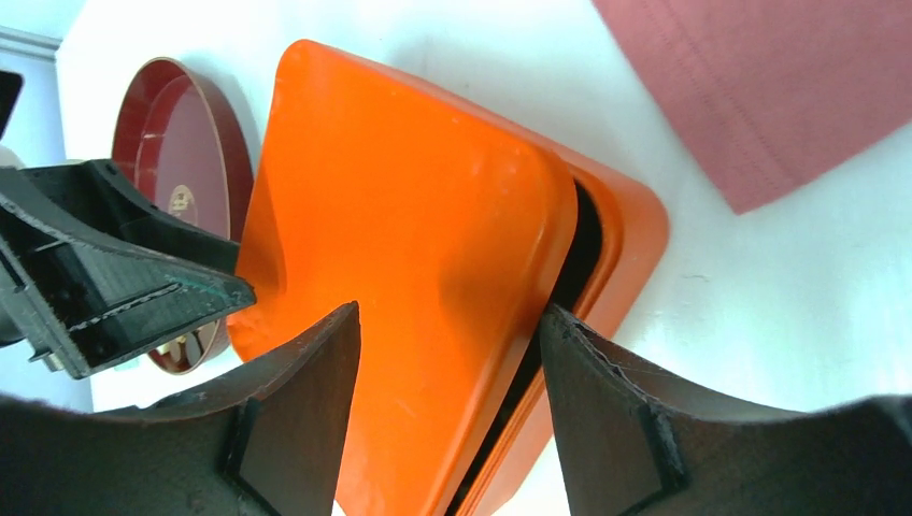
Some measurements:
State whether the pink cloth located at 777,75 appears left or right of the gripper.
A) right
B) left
A)

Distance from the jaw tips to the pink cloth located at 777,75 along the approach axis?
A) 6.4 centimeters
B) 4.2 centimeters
A)

